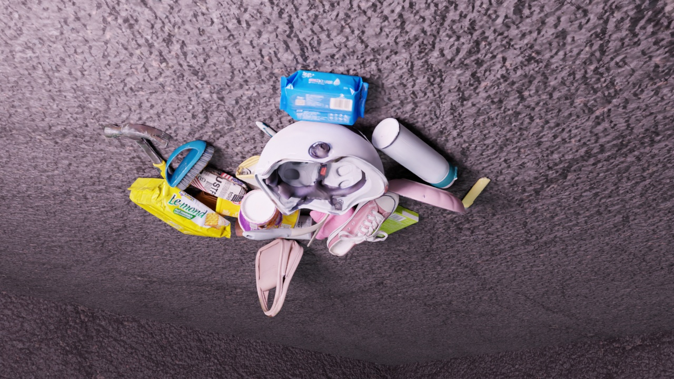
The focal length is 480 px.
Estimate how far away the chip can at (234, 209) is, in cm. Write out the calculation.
Edge pixels: (215, 207), (298, 220)
Actual size across the line of sight ≈ 22.0 cm
Size in the image = √((298 - 215)² + (220 - 207)²) = 84 px
Depth = focal length × actual size / size in the image = 480 × 22.0 / 84 = 125.7 cm
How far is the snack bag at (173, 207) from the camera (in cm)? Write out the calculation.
Edge pixels: (137, 179), (230, 237)
Actual size across the line of sight ≈ 27.7 cm
Size in the image = √((230 - 137)² + (237 - 179)²) = 110 px
Depth = focal length × actual size / size in the image = 480 × 27.7 / 110 = 120.9 cm
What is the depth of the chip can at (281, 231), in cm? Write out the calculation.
Edge pixels: (243, 232), (313, 231)
Actual size across the line of sight ≈ 19.9 cm
Size in the image = √((313 - 243)² + (232 - 231)²) = 70 px
Depth = focal length × actual size / size in the image = 480 × 19.9 / 70 = 136.5 cm
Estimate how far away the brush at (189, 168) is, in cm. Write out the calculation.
Edge pixels: (204, 141), (167, 183)
Actual size across the line of sight ≈ 12.6 cm
Size in the image = √((204 - 167)² + (183 - 141)²) = 56 px
Depth = focal length × actual size / size in the image = 480 × 12.6 / 56 = 108.0 cm
